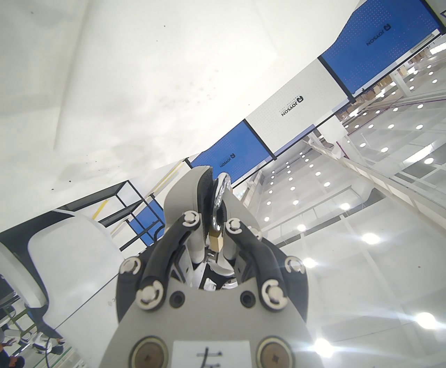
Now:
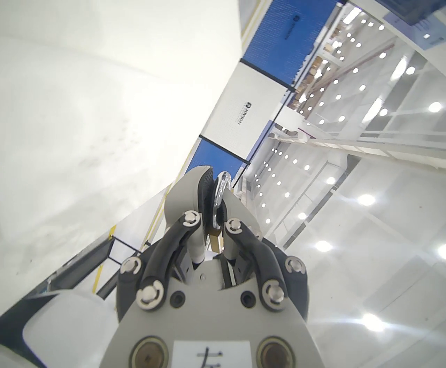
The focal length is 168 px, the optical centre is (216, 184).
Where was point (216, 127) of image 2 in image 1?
[259, 112]
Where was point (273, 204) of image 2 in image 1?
[278, 205]
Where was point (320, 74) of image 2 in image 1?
[382, 95]
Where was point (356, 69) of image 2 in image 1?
[421, 105]
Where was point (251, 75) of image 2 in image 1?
[315, 68]
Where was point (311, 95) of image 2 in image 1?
[364, 113]
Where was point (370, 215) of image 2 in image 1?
[367, 253]
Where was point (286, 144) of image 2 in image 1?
[316, 153]
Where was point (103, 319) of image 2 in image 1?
[106, 253]
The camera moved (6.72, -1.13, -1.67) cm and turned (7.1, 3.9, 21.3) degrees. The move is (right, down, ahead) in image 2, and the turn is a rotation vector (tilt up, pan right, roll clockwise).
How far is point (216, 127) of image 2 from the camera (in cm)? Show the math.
In image 1: (259, 112)
Lens distortion: small
Corrected for the turn = (259, 112) rotated by (-7.1, -3.9, -21.3) degrees = (222, 128)
Shift in x = 222 - 216 = 6 px, too small to triangulate
Depth by eye ≈ 320.0 cm
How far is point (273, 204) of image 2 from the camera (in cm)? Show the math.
In image 1: (278, 205)
Lens distortion: small
Corrected for the turn = (278, 205) rotated by (-7.1, -3.9, -21.3) degrees = (273, 203)
Shift in y = 203 - 204 = -1 px, too small to triangulate
Depth by eye ≈ 1119.7 cm
